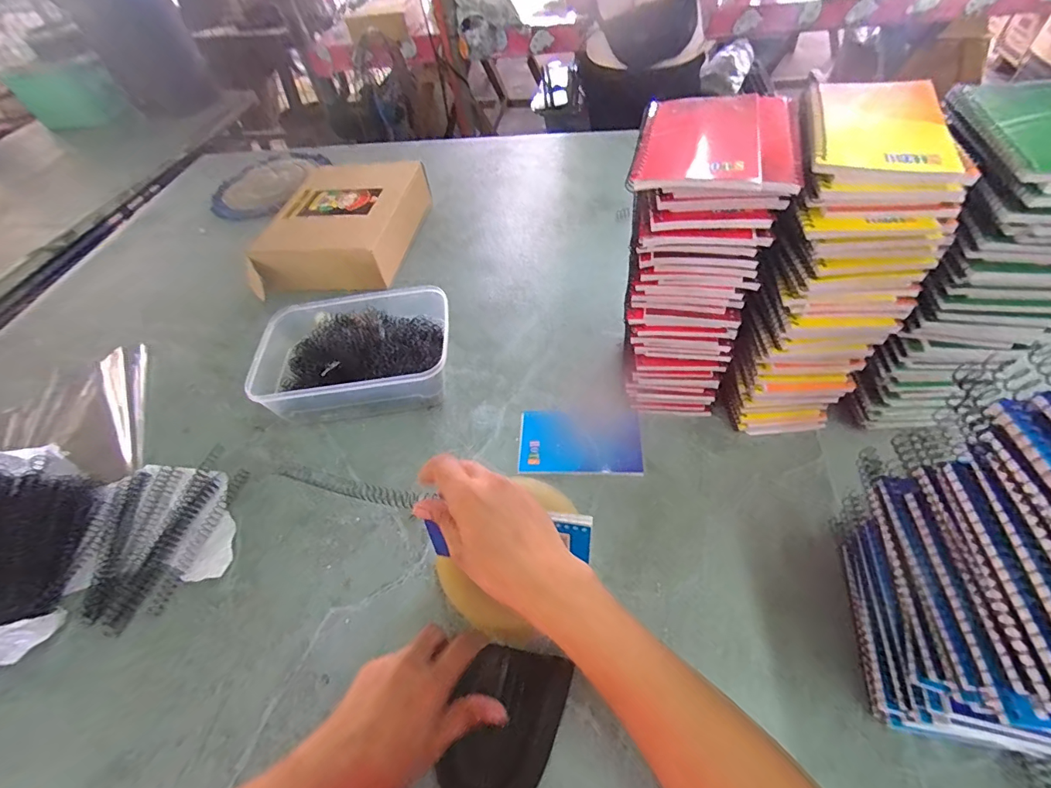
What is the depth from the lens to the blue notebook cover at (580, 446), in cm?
51.1
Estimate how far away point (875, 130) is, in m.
0.32
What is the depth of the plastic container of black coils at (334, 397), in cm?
58.4
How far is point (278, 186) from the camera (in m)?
1.00
